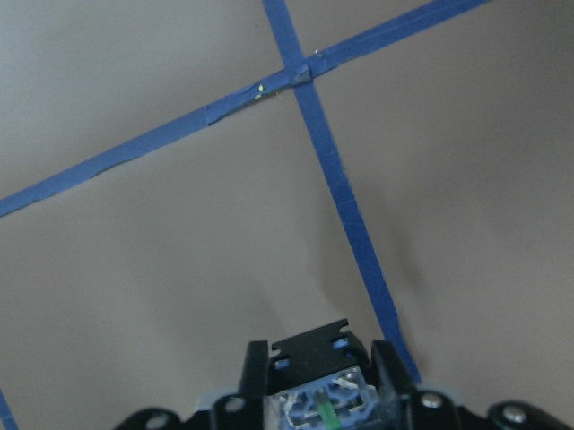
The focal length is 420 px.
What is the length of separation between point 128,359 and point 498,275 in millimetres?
196

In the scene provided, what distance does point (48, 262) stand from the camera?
9.13 inches

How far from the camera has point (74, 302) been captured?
0.762 feet

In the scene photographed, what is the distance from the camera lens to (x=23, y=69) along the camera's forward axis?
0.715 ft

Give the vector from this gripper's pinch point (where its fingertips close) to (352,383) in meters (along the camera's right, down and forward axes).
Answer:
(0.009, -0.002, -0.023)

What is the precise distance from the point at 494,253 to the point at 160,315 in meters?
0.17

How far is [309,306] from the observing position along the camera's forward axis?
207 mm

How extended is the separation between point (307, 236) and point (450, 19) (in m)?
0.11

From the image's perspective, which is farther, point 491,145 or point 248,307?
point 248,307

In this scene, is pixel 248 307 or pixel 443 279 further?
pixel 248 307

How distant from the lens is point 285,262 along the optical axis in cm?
20.6

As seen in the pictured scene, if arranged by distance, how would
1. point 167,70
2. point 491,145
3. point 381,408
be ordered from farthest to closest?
point 167,70 > point 491,145 > point 381,408

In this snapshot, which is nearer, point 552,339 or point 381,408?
point 381,408

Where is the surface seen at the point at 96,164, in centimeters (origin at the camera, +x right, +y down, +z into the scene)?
(-10.0, -2.7, 21.8)

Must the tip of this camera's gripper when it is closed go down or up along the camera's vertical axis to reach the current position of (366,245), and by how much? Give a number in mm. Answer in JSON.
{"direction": "up", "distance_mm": 44}

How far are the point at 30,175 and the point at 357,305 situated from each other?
188 millimetres

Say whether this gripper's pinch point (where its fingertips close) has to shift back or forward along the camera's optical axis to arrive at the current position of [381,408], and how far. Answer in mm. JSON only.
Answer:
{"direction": "back", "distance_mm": 21}

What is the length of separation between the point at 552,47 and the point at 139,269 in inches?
8.59

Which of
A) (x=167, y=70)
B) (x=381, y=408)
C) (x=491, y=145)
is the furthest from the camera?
(x=167, y=70)

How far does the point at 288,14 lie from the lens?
0.19 m

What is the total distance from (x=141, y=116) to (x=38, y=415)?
19.1cm

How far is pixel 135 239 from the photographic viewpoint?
22.0cm

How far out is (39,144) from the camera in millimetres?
222

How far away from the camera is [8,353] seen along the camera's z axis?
0.25 meters

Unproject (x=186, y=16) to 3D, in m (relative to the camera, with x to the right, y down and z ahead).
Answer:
(-0.048, -0.095, 0.198)

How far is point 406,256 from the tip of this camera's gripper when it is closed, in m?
0.07

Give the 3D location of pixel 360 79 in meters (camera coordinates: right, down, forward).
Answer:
(0.033, -0.062, 0.187)
